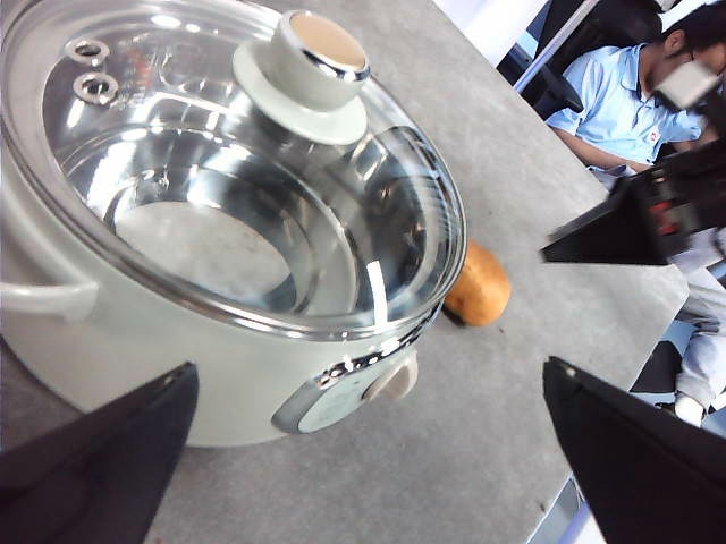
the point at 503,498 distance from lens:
38.3 cm
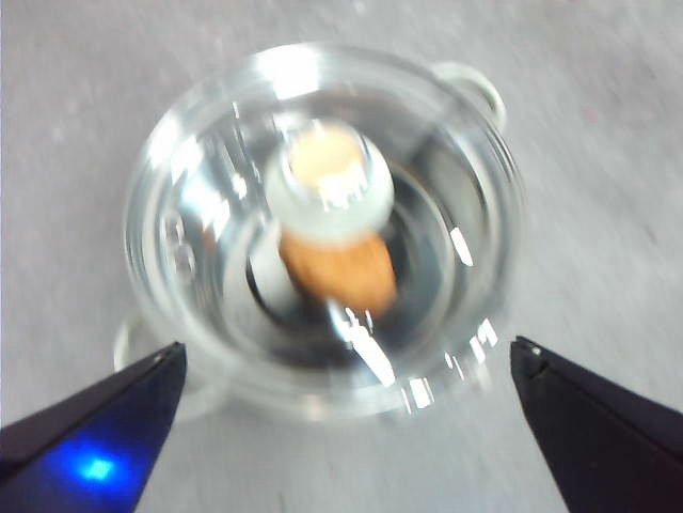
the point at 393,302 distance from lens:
39.0 cm
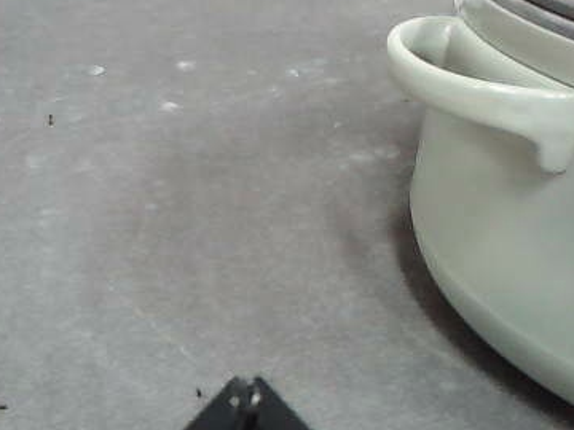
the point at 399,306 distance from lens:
31.5 cm
